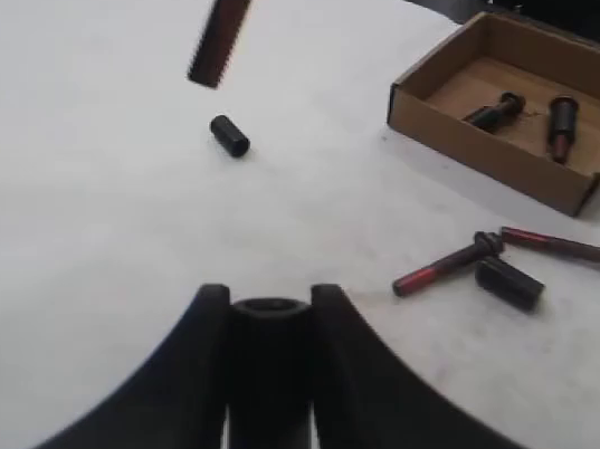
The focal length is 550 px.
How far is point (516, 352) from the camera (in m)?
0.30
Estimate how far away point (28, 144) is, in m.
0.43
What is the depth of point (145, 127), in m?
0.44
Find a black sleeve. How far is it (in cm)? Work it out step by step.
Location: (269, 376)
Edge pixels: (229, 381), (311, 381)
Apparent span = 311 - 229 = 82 px
Real span ≈ 1.6 cm
Depth = focal length · real span / apparent span = 550 · 1.6 / 82 = 10.7 cm
